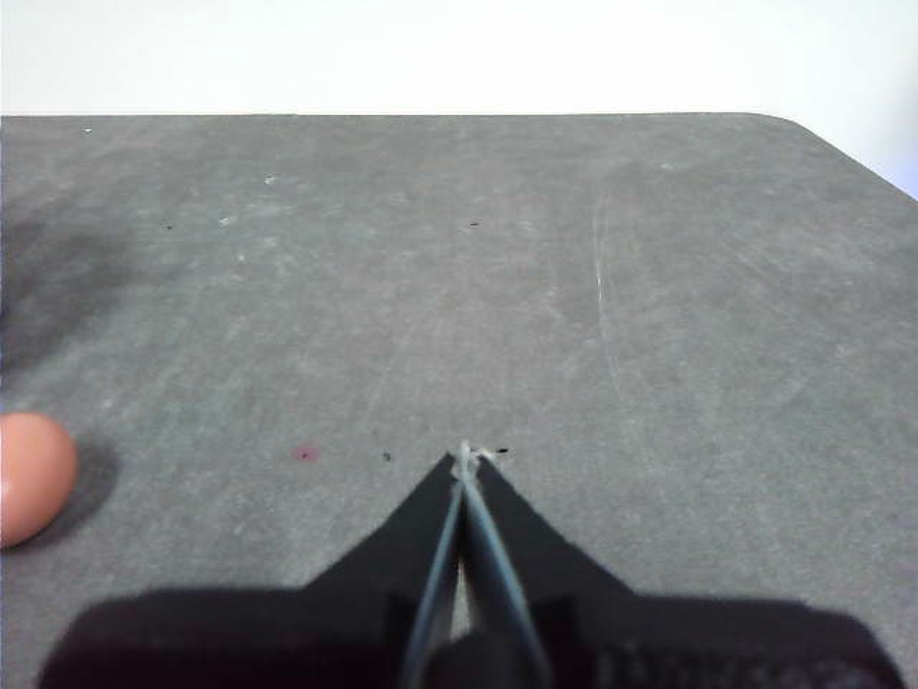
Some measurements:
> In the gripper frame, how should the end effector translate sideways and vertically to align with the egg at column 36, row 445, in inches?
6.4 in left and 2.1 in down.
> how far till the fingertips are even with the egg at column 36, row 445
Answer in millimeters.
100 mm.
